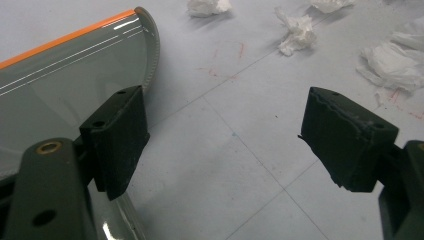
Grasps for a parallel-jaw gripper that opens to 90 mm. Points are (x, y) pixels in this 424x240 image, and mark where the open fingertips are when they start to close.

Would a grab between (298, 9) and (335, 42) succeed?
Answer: No

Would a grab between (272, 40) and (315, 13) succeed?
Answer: Yes

